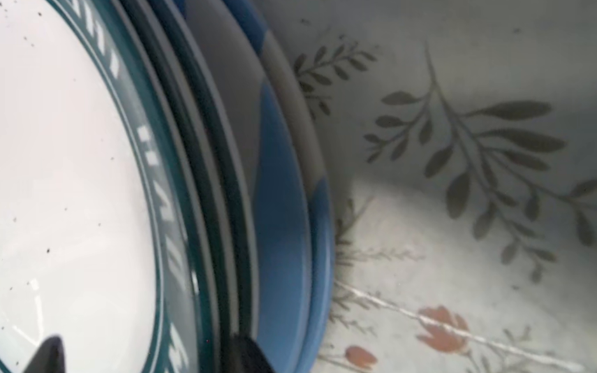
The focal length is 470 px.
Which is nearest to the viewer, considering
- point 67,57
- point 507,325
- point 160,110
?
point 160,110

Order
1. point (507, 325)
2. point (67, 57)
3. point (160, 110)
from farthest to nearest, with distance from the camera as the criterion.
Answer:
point (507, 325), point (67, 57), point (160, 110)

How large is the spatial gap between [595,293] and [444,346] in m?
0.035

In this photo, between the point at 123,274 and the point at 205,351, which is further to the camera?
the point at 123,274

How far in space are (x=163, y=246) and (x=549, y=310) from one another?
90 mm

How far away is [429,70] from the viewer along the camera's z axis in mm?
125

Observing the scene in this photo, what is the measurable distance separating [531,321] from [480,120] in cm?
4.5

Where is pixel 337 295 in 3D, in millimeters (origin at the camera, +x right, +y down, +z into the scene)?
(9, 28, 153)

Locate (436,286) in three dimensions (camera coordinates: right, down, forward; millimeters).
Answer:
(32, 22, 142)

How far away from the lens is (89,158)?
121 mm

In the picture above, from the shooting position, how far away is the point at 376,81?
0.129 meters

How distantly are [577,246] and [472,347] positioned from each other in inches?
1.36

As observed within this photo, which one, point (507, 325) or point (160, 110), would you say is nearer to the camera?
point (160, 110)

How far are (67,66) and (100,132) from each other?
2.0 centimetres

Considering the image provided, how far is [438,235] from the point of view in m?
0.138

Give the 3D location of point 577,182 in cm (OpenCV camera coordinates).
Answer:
(5.5, -0.3, 12.3)

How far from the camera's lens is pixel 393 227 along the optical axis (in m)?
0.141

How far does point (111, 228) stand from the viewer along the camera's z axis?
122mm

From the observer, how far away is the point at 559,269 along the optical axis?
13.1 centimetres

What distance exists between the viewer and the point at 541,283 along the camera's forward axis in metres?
0.133

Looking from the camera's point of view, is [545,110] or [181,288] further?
[545,110]

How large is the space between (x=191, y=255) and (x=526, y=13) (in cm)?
8.5

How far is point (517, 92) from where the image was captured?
121mm
